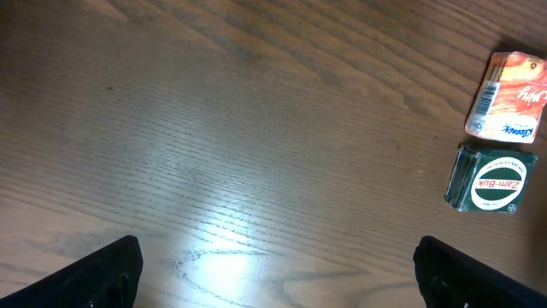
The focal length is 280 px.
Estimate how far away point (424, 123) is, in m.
0.264
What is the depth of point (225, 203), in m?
0.270
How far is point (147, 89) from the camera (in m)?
0.232
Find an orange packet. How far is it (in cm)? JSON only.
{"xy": [504, 116], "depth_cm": 23.8}
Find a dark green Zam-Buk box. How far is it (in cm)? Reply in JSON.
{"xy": [491, 172], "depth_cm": 25.7}
